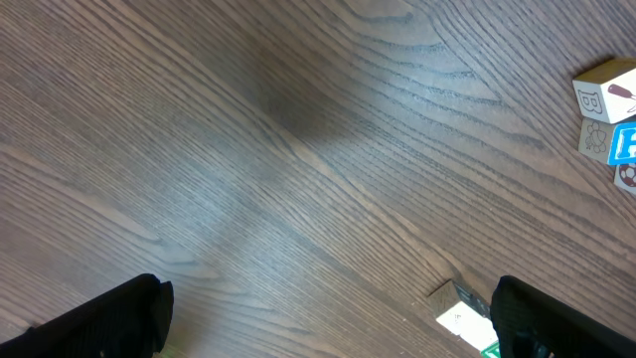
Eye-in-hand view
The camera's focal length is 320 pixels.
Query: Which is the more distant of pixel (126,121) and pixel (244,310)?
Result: pixel (244,310)
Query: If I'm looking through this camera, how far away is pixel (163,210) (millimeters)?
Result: 292 millimetres
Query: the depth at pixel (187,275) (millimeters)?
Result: 321 millimetres
